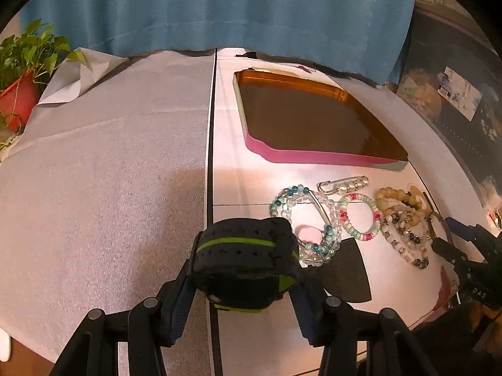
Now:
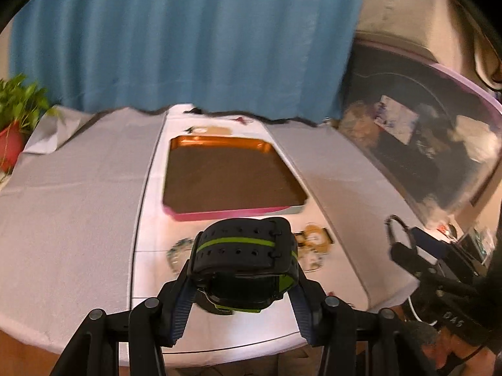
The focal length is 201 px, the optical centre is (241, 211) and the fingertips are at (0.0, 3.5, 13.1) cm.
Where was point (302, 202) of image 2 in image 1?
[405, 158]
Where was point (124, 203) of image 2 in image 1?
[182, 139]
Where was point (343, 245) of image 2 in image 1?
[440, 214]
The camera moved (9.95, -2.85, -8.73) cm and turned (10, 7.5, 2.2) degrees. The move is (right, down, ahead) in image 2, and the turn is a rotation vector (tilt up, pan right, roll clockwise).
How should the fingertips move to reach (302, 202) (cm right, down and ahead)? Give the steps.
Match in image 1: (405, 158)
Lens distortion: too large to triangulate
Depth ≈ 34.8 cm
Right of the camera ≈ 11.0 cm
Down from the camera ≈ -1.7 cm
From the fingertips = (right, down, depth) − fingertips = (11.0, -1.7, 34.8) − (0.0, 3.5, 13.1) = (11.0, -5.2, 21.7) cm
Is that point where the fingertips would close? no
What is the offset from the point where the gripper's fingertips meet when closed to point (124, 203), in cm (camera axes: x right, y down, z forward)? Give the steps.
Match in image 1: (182, 139)
Lens distortion: too large to triangulate
Depth ≈ 29.6 cm
Right of the camera ≈ -19.6 cm
Down from the camera ≈ -1.3 cm
From the fingertips = (right, down, depth) − fingertips = (-19.6, -1.3, 29.6) − (0.0, 3.5, 13.1) = (-19.6, -4.8, 16.5) cm
Is that point where the fingertips would close? no
